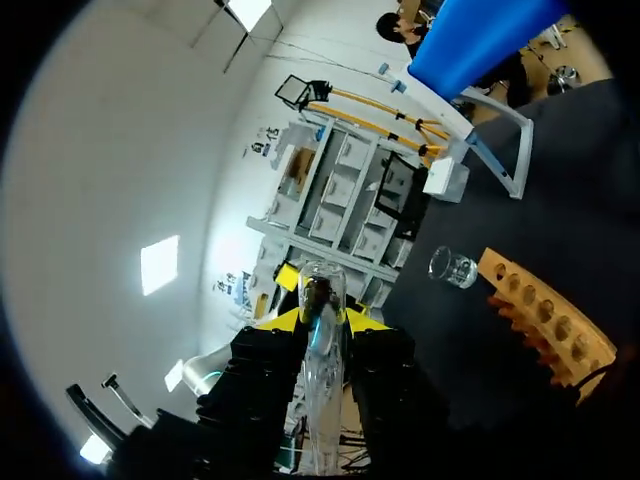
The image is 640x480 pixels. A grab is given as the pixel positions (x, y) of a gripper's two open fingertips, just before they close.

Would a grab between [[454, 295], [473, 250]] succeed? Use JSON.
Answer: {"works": false, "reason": "slips"}

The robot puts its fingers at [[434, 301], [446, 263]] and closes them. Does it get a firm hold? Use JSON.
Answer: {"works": false, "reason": "finger_hits_object"}

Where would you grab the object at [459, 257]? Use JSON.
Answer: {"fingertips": [[442, 288], [458, 246]]}

